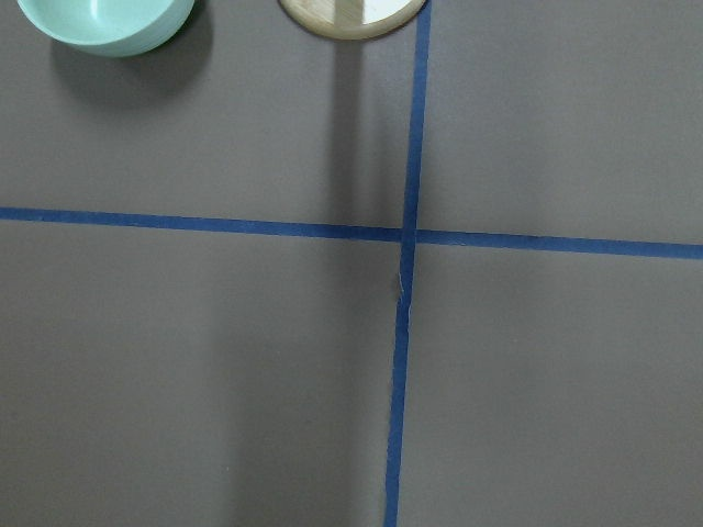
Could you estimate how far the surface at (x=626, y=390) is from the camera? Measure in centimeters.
34.7 centimeters

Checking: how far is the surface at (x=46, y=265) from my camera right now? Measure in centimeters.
39.4 centimeters

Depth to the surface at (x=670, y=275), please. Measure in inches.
13.9 inches

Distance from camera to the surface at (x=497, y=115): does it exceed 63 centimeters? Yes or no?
No

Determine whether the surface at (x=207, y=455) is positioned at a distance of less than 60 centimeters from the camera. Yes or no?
Yes

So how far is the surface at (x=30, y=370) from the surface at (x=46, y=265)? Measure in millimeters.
81 millimeters

